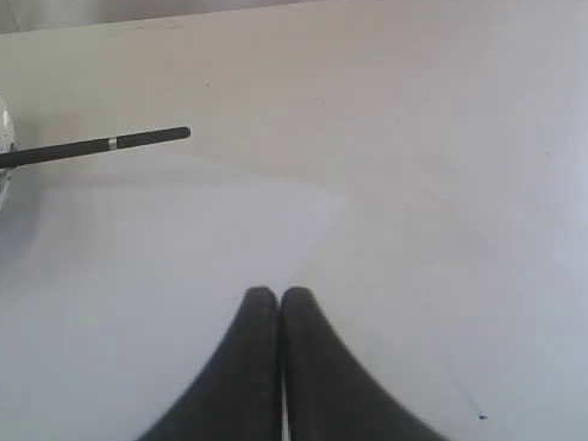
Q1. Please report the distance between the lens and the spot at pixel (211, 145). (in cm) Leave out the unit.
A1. 46.7

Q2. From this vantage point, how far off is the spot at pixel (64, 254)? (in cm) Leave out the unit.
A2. 38.1

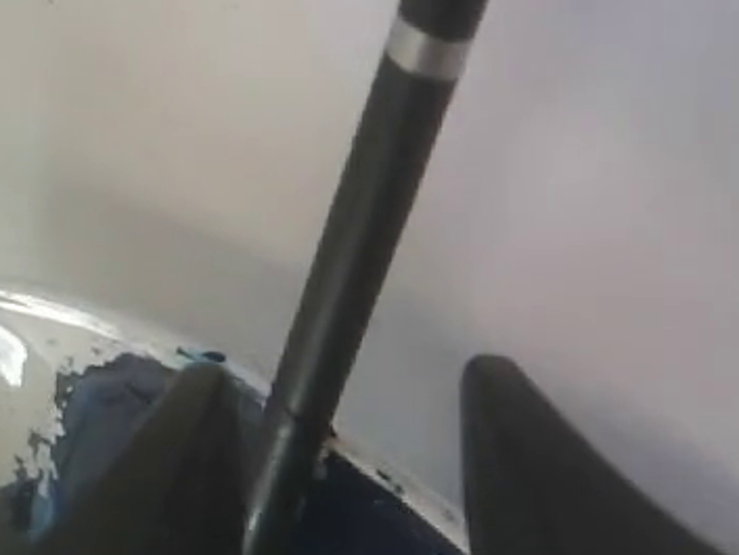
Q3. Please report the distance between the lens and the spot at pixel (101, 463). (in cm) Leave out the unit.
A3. 26.9

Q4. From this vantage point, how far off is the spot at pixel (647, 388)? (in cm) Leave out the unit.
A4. 16.1

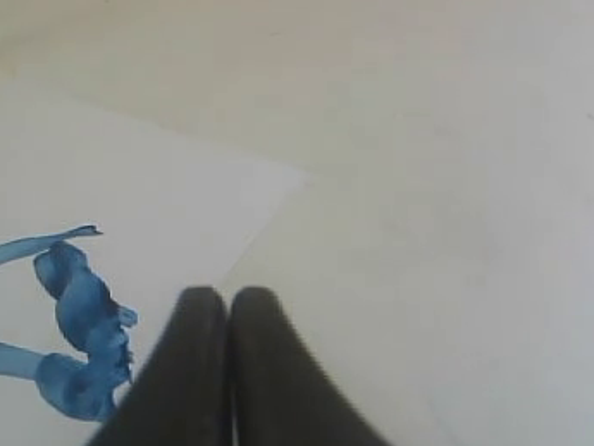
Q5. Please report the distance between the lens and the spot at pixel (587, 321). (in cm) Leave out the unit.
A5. 33.2

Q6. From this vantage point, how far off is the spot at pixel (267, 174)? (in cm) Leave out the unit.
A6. 40.1

